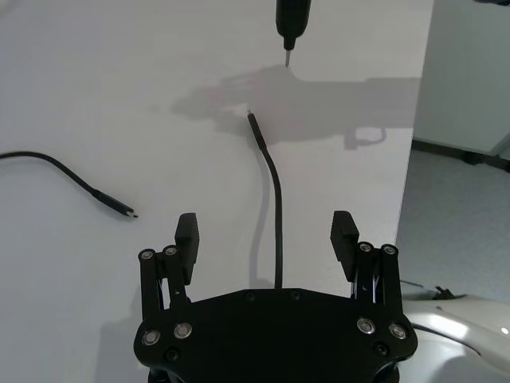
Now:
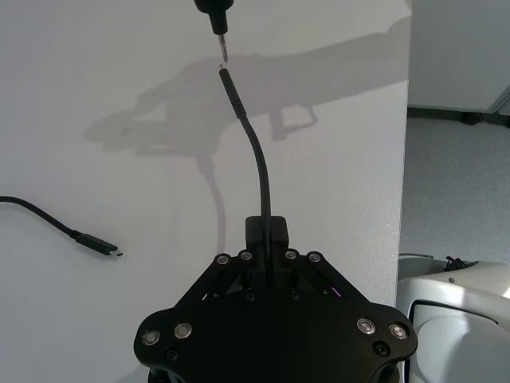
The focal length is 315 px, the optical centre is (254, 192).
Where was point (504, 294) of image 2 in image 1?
[489, 327]
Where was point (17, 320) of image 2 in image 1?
[34, 262]
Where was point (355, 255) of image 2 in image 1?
hidden
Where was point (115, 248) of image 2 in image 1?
[132, 210]
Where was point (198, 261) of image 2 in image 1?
[206, 230]
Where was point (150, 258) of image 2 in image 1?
[162, 223]
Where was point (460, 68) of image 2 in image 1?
[466, 108]
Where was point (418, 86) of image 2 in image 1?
[425, 120]
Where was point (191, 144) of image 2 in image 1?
[211, 128]
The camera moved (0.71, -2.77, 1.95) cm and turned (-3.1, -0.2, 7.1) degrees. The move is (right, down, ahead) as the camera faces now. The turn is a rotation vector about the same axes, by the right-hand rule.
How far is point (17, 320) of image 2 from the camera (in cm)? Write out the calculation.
Same point in image 1: (34, 262)
Lens distortion: small
Corrected for the turn = (34, 262) rotated by (3.1, 0.2, -7.1) degrees = (48, 270)
Parallax in y = 270 - 320 = -50 px
Pixels from centre = 270 - 192 = 78 px
Depth = (focal length × move down - pixels from centre × move ahead) / parallax = (315 × (-2.77) - 78 × 1.95) / (-50) = (-872.55 - 152.1) / (-50) = -1024.65 / (-50) = 20.5 cm
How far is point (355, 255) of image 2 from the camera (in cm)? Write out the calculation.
Same point in image 1: hidden, so can't triangulate
Estimated depth ≈ 21.8 cm
